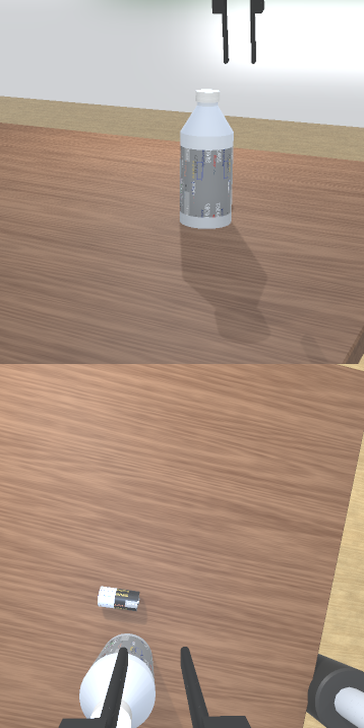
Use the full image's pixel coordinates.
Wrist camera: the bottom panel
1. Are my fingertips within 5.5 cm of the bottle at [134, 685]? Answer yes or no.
no
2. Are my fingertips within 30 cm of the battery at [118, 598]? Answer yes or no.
yes
